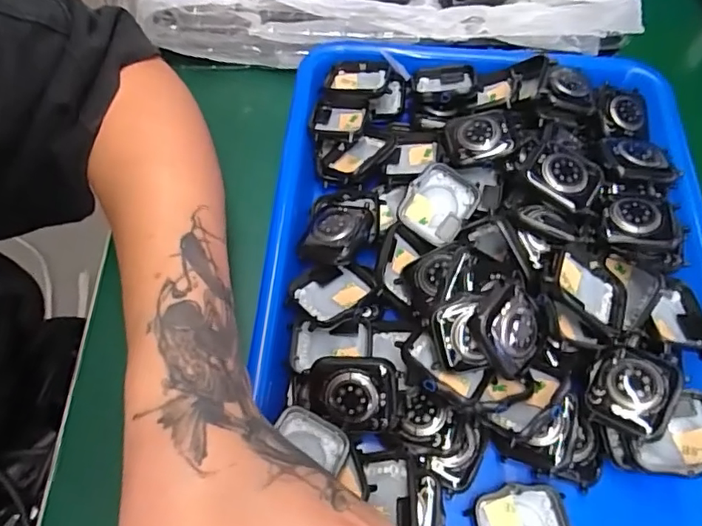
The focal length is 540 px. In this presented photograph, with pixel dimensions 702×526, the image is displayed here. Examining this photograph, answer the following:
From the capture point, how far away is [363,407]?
266 millimetres

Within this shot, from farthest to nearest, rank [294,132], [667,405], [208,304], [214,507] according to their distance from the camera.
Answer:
[294,132], [667,405], [208,304], [214,507]

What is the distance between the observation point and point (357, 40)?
0.368m

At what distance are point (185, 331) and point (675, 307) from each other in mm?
262

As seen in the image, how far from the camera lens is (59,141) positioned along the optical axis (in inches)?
10.47

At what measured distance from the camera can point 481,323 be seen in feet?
0.844

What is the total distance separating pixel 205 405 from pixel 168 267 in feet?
0.197

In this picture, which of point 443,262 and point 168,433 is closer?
point 168,433

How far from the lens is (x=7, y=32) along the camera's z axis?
236mm

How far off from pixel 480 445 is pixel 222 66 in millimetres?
308

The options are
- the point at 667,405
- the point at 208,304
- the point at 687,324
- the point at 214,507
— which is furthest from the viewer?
the point at 687,324

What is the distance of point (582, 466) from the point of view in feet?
0.902

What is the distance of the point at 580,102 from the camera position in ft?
1.107

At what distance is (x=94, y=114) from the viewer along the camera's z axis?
266 millimetres

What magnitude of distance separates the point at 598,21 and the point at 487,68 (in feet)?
0.246

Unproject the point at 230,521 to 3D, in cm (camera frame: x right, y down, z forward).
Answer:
(-3.3, 7.0, 15.0)

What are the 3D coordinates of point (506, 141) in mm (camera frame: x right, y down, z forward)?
(91, -72, 318)

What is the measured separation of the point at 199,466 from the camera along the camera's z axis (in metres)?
0.161

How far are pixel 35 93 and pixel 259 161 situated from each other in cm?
16.4

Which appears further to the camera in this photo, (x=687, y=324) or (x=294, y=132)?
(x=294, y=132)

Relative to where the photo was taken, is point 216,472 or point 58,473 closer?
point 216,472

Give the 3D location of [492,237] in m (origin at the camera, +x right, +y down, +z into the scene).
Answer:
(0.078, -0.015, 0.302)

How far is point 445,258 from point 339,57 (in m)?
0.171
